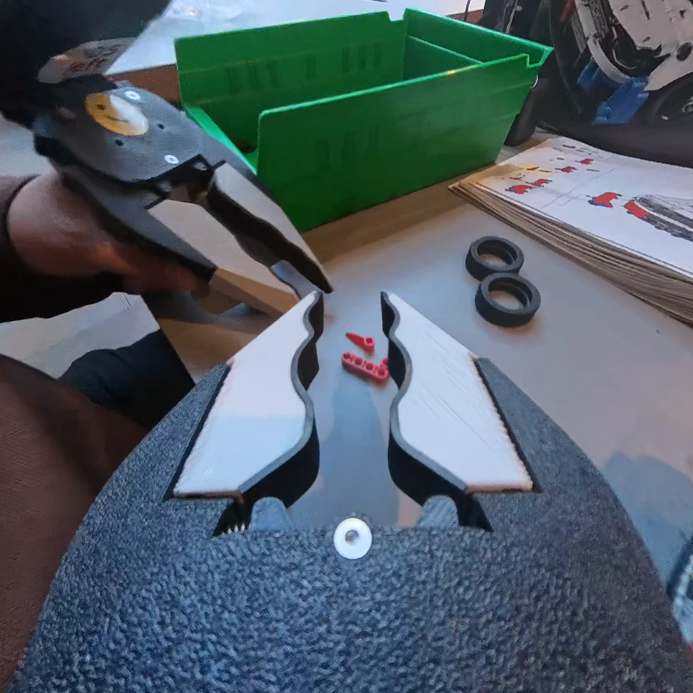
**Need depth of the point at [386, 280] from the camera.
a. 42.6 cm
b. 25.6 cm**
b

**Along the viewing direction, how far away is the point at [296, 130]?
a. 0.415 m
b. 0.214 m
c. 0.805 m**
b

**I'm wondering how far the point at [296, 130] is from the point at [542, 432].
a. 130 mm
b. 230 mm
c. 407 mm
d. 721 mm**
b

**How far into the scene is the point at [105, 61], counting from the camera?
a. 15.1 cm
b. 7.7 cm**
a

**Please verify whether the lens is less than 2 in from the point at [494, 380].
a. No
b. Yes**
a

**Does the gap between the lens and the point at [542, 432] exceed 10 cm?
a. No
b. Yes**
a

